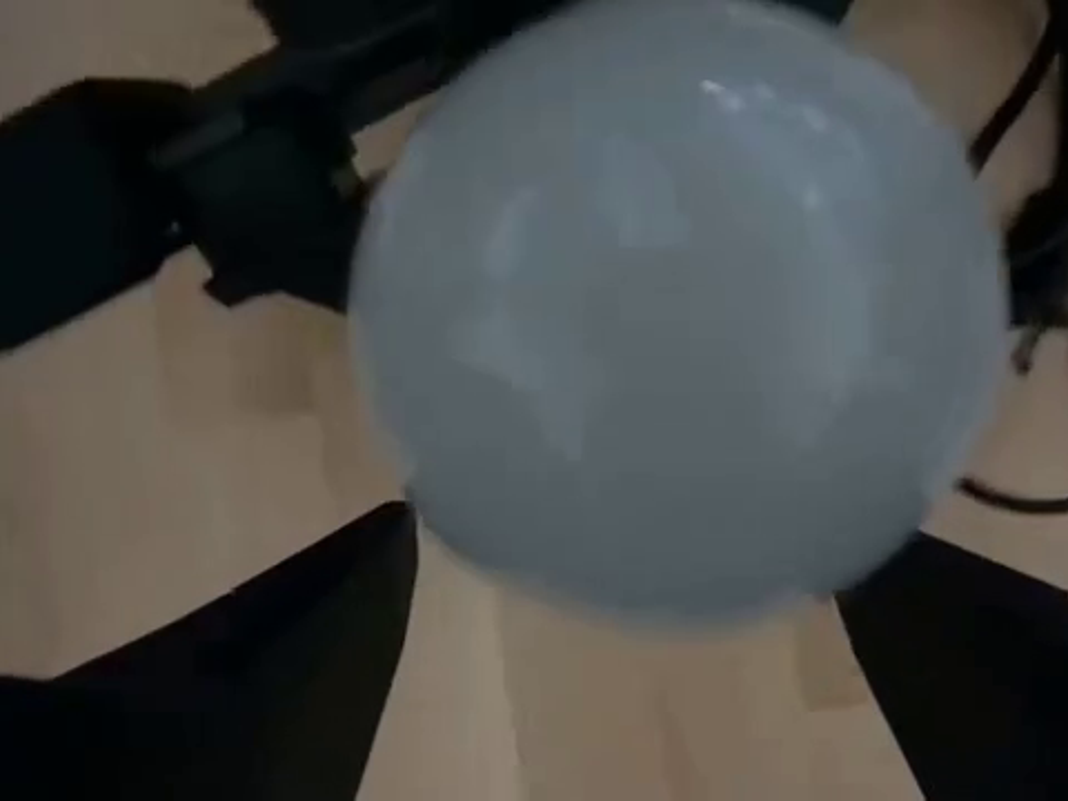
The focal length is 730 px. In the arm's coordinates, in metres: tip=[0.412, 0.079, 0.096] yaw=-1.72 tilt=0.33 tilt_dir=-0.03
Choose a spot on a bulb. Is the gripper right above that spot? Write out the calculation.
Bulb: pixel (677, 290)
Going straight down, the gripper lands at: (605, 459)
Offset right in the picture ≈ 0.003 m
Offset up in the picture ≈ 0.032 m
Picture right, in the arm's axes = (cos(yaw), sin(yaw)) = (cos(-1.72), sin(-1.72)) = (-0.149, -0.989)
Picture up, in the arm's axes = (-sin(yaw), cos(yaw)) = (0.989, -0.149)
Move = offset right * picture right + offset up * picture up = 0.003 * (-0.149, -0.989) + 0.032 * (0.989, -0.149) = (0.031, -0.008) m
Target = tip + move = (0.412, 0.079) + (0.031, -0.008) = (0.443, 0.071) m
Distance to move = sqrt(0.031^2 + (-0.008)^2) = 0.032 m
Lined up (within 0.02 m)? 0.032 >= 0.02, so no
